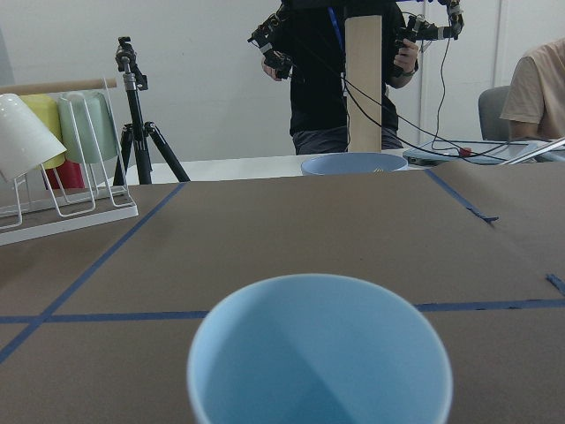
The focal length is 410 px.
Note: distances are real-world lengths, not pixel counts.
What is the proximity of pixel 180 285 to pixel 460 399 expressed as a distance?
23.3 cm

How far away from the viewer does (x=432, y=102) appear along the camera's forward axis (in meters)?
2.42

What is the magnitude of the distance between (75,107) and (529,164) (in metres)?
0.67

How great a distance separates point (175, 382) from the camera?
9.67 inches

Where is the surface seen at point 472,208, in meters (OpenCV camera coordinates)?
(0.223, -0.006, 0.483)

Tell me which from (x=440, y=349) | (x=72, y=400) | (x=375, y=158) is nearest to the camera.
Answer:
(x=440, y=349)

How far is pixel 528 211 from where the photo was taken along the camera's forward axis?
0.46 metres

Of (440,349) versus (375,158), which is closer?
(440,349)

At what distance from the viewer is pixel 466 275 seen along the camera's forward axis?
0.34 meters

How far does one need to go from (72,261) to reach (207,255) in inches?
5.50

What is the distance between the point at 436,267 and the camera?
0.36 meters

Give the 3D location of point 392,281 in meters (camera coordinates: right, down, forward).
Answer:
(0.090, 0.055, 0.339)

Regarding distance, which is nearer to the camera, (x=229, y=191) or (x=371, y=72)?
(x=229, y=191)

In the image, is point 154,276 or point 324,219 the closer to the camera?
point 154,276

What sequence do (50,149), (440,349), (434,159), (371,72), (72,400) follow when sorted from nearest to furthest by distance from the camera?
1. (440,349)
2. (72,400)
3. (50,149)
4. (434,159)
5. (371,72)

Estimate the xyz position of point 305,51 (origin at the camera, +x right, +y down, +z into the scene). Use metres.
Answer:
(0.079, -0.583, 1.473)

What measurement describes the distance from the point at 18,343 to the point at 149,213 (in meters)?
0.28

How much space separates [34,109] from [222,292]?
0.35 meters

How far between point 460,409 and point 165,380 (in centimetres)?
16.7

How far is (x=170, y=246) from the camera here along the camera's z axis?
17.36 inches

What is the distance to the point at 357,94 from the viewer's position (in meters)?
1.19

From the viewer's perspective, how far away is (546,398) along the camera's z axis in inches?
8.44

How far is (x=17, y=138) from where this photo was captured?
0.46 meters
